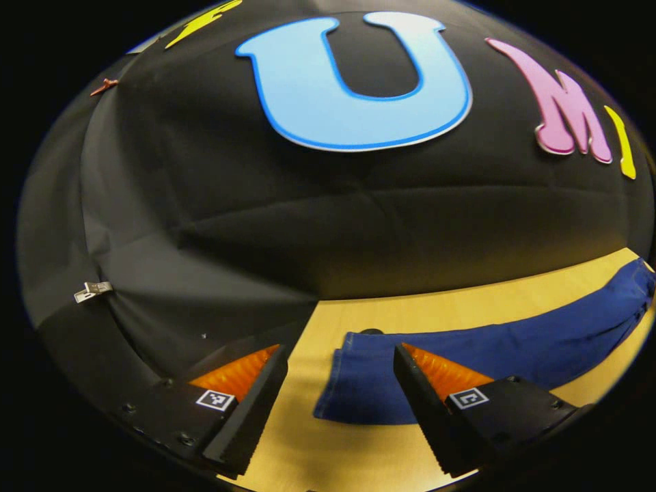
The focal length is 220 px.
**I want to know how far point x=509, y=303 is from the small dark round grommet seen at x=372, y=331. Answer in m.**
0.406 metres.

**How far is point x=483, y=354 from where the picture was taken, in m?**
0.323 metres.

**How much distance lies between point x=464, y=318 and point x=161, y=238, point to point, in m?**
0.881 metres.

**Depth to the small dark round grommet seen at x=372, y=331, please. Answer in m.**
0.500 metres.

**Along the viewing direction, how far away is point x=509, y=303, in m?**
0.434 metres.

**Say the depth of point x=201, y=301. Answer in m.**
0.572 metres.

**Does point x=161, y=238 fall at a range of less than 0.3 metres from the camera? Return a boolean.**
False

**Hey, which is nearer the camera, point x=177, y=252 or point x=464, y=318?**
Point x=464, y=318.

